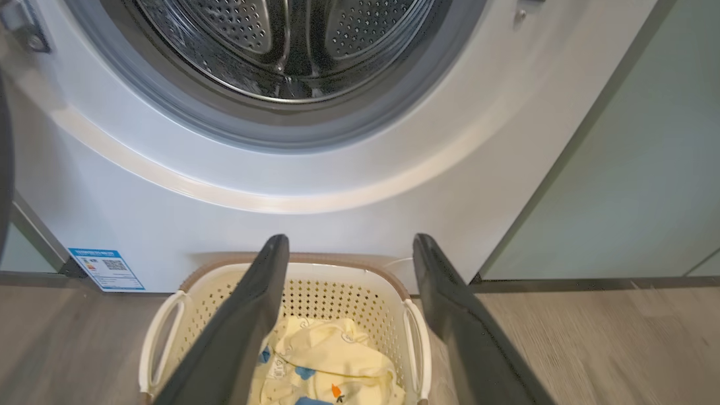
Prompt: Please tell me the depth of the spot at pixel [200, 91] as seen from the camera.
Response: 30.6 cm

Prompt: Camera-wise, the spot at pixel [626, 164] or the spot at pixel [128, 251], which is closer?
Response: the spot at pixel [626, 164]

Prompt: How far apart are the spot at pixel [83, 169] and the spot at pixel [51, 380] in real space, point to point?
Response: 35.2 cm

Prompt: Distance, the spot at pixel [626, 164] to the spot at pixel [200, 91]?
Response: 46.5 cm

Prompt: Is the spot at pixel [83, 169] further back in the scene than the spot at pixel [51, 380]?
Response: no

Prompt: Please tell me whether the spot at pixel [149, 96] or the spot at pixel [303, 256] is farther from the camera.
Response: the spot at pixel [303, 256]

